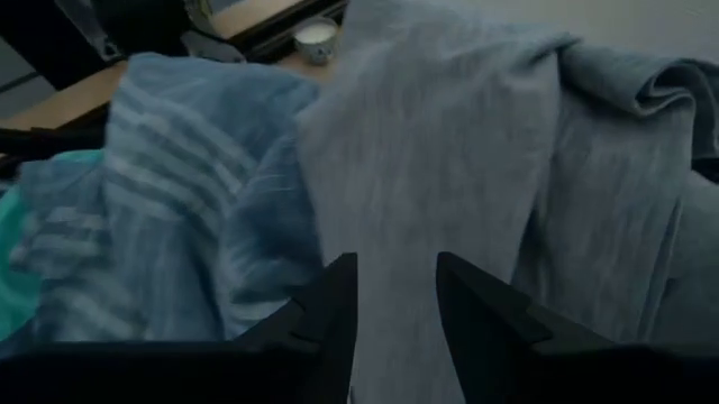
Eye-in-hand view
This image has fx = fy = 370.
Estimate the left/right move needed to align the gripper with the cloth near [502, 138]. A rough figure will do.
=> My estimate is 5 cm right.
For pointing straight at the cloth near [502, 138], is the needed shift up or down in the camera frame?
=> It has to go up to point at the cloth near [502, 138].
Estimate how much forward motion is left before the fingertips draw level with the cloth near [502, 138]. A rough figure will do.
=> 6 cm.
